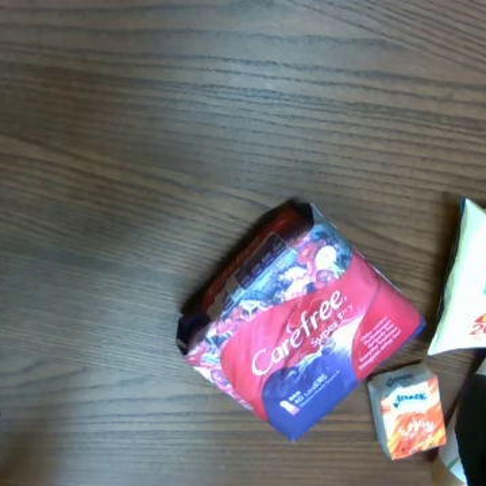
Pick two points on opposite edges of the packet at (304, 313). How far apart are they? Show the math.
Actual size ≈ 12.7 cm
Opposite edges: (226, 392), (361, 257)
Size in the image = sqrt((361 - 226)^2 + (392 - 257)^2) = 191 px
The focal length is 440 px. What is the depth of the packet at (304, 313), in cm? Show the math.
Depth = focal length * actual size / size in the image = 440 * 12.7 / 191 = 29.3 cm
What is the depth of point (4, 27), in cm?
25.6
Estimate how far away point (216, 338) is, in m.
0.276
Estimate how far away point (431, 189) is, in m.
0.323
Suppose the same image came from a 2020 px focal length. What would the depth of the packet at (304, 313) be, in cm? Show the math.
Depth = focal length * actual size / size in the image = 2020 * 12.7 / 191 = 134.3 cm
